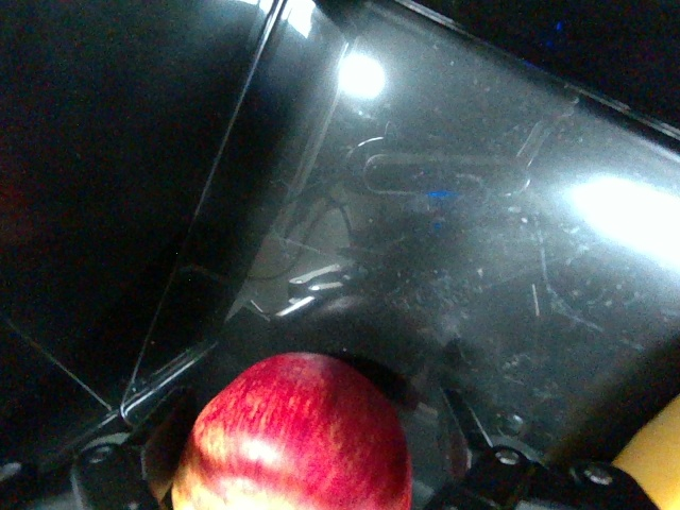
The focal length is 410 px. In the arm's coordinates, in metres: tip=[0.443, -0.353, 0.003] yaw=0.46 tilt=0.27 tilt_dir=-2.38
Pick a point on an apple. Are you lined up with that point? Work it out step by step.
Apple: pixel (301, 435)
Going straight down, the gripper lands at: (324, 403)
Gap right in the image ~ 0.010 m (as if seen from straight overhead; perspective puts the point's pixel left of the landing spot)
Gap up in the image ~ 0.021 m (as if seen from straight overhead; perspective puts the point's pixel below the landing spot)
Image right, in the arm's axes = (cos(yaw), sin(yaw)) = (cos(0.46), sin(0.46)) = (0.896, 0.444)
Image up, in the arm's axes = (-sin(yaw), cos(yaw)) = (-0.444, 0.896)
Move = gap right * image right + gap up * image up = 0.010 * (0.896, 0.444) + 0.021 * (-0.444, 0.896) = (0.000, 0.023) m
Goal = tip + move = (0.443, -0.353) + (0.000, 0.023) = (0.443, -0.330) m
Length of the move = sqrt(0.000**2 + 0.023**2) = 0.023 m
Lined up (within 0.02 m)? 0.023 >= 0.02, so no
